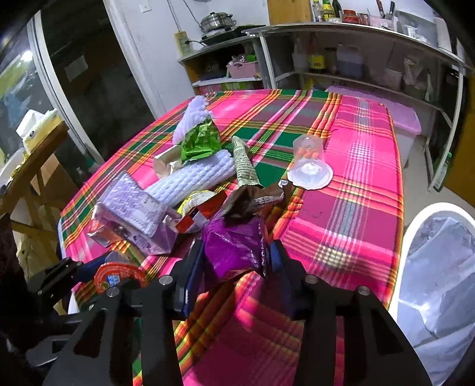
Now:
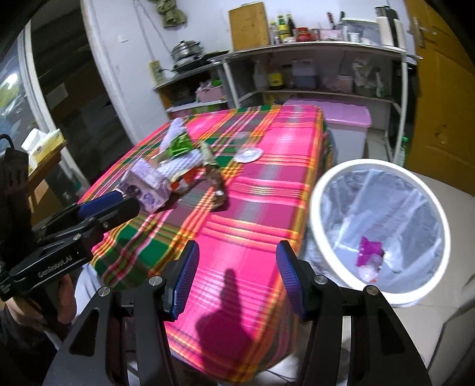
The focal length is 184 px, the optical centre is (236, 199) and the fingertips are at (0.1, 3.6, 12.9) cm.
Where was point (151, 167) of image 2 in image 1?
[142, 191]
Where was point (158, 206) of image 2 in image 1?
[158, 252]
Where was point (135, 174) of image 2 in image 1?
[111, 210]
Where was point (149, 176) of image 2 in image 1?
[137, 213]
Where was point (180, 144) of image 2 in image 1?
[199, 139]
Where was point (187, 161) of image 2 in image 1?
[209, 171]
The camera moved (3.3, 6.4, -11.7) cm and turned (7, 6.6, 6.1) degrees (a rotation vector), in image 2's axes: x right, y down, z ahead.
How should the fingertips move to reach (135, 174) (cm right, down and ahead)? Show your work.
Match in image 1: (111, 210)
Lens distortion: too large to triangulate
Estimated depth: about 21.3 cm
Right of the camera: about -13.2 cm
Down from the camera: about -3.3 cm
From the fingertips = (right, down, depth) - fingertips = (-13.2, -3.3, 21.3) - (0.1, 3.6, 12.9) = (-13.3, -6.9, 8.4) cm
Between the fingers? no
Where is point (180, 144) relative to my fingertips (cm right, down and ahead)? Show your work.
Match in image 1: (199, 139)
Lens distortion: too large to triangulate
Estimated depth: about 32.0 cm
Right of the camera: about -10.5 cm
Down from the camera: about -10.4 cm
From the fingertips = (right, down, depth) - fingertips = (-10.5, -10.4, 32.0) - (0.1, 3.6, 12.9) = (-10.6, -14.0, 19.1) cm
Between the fingers? no
